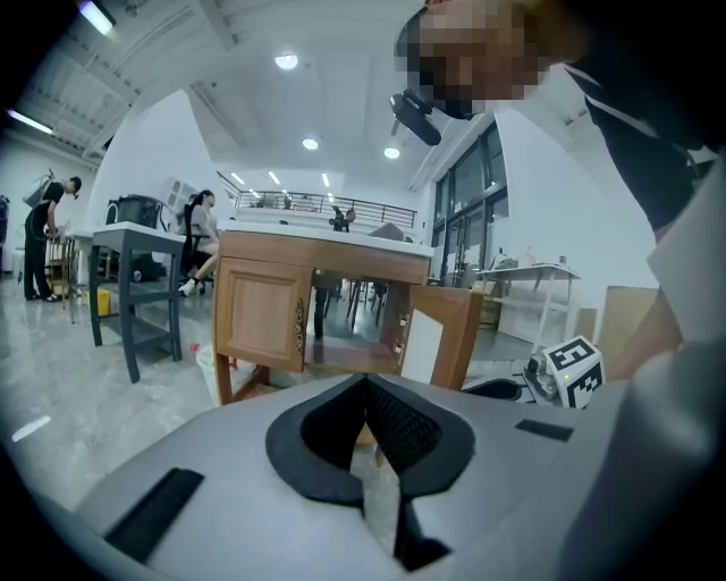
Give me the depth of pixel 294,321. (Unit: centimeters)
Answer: 40 centimeters
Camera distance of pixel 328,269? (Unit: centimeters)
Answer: 41 centimeters
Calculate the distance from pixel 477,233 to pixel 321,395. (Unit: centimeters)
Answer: 456 centimeters
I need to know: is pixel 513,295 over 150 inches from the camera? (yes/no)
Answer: No
